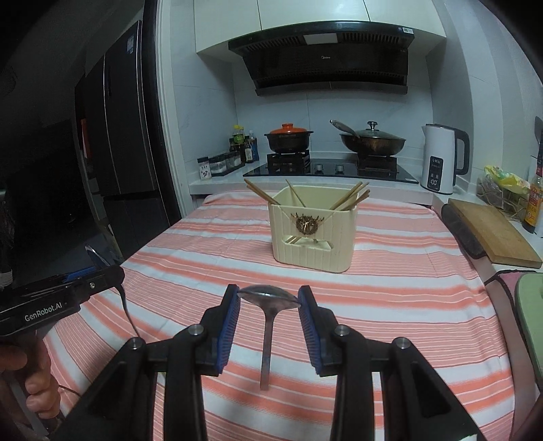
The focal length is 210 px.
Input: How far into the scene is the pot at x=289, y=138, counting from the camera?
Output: Its depth is about 892 millimeters.
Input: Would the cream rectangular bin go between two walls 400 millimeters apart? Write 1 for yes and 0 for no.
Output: 1
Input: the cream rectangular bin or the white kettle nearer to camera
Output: It looks like the cream rectangular bin is nearer.
